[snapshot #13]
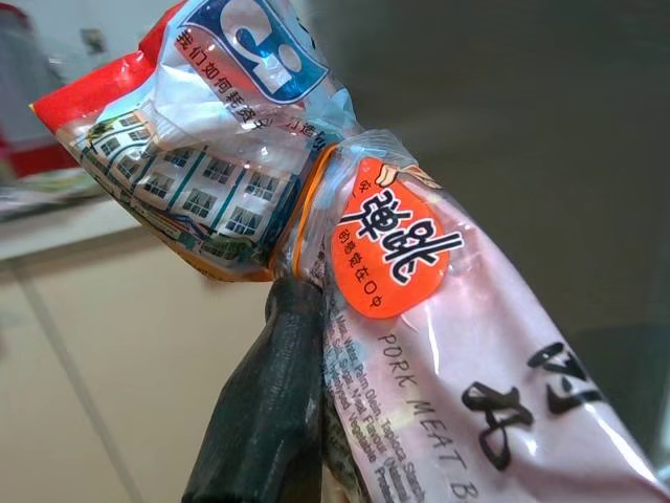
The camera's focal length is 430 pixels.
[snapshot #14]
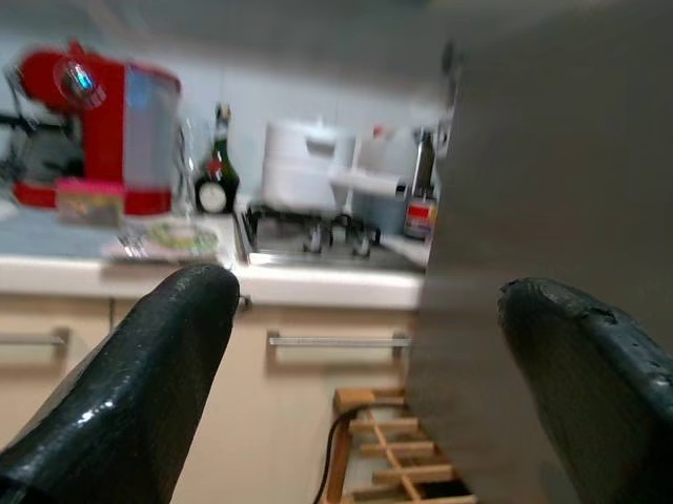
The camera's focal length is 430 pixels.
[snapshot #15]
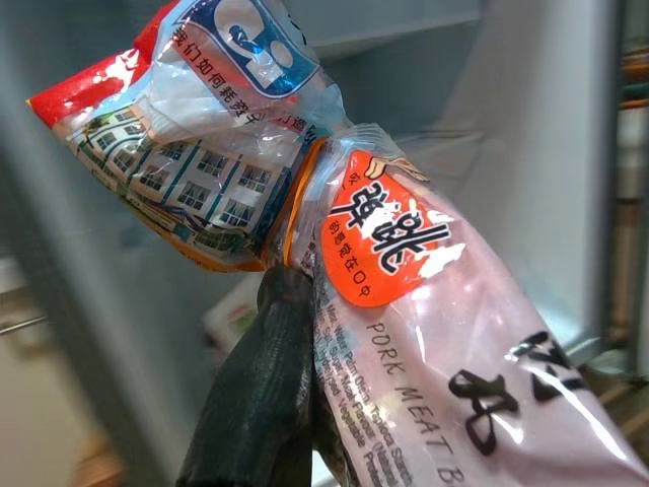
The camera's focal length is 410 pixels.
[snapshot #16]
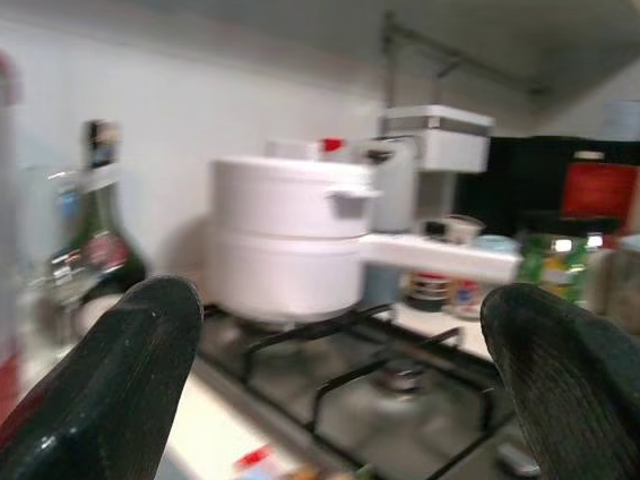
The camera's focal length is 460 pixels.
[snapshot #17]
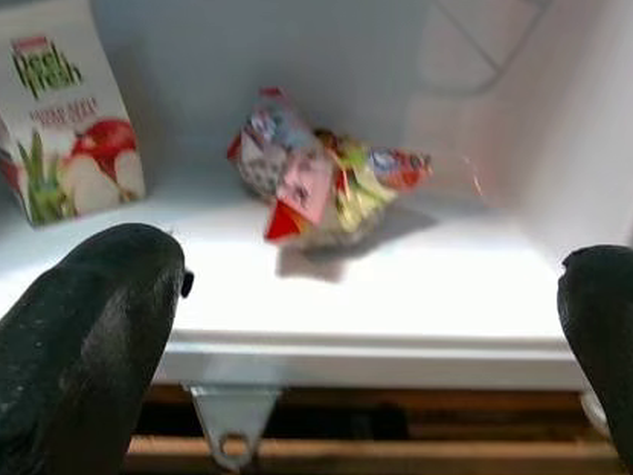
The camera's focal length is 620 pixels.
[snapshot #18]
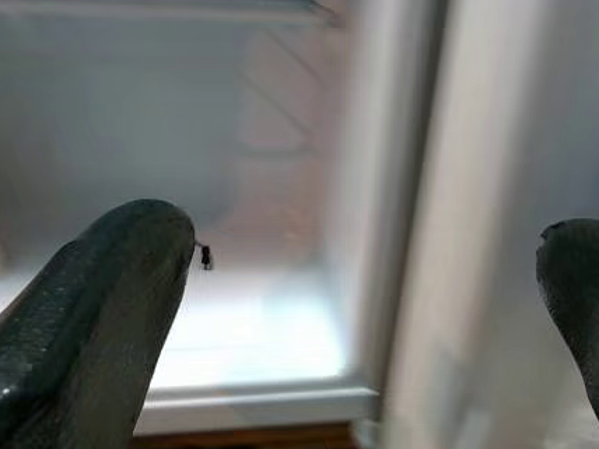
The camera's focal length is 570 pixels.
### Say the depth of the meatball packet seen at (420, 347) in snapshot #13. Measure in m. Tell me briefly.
I'd say 0.058 meters.

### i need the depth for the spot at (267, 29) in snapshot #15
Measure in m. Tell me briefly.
Maybe 0.075 meters.

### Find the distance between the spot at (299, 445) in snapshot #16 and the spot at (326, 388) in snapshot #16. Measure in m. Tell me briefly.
Just about 0.046 meters.

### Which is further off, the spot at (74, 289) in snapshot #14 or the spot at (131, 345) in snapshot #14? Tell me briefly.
The spot at (74, 289) in snapshot #14 is farther.

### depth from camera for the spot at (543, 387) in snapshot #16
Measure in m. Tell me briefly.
I'd estimate 0.079 meters.

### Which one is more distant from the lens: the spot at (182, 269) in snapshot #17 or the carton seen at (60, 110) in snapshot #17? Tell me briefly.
The carton seen at (60, 110) in snapshot #17 is the more distant one.

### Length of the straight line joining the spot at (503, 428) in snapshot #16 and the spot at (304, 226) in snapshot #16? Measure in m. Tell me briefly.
roughly 0.250 meters

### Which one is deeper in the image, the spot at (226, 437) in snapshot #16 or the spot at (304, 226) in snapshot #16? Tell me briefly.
The spot at (304, 226) in snapshot #16, I'd say.

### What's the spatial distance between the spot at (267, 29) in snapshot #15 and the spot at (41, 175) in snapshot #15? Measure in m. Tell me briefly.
My estimate is 0.155 meters.

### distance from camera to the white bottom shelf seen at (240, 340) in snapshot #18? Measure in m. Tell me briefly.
0.364 meters.

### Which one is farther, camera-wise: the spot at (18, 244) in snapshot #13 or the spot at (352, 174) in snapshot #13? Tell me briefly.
The spot at (18, 244) in snapshot #13.

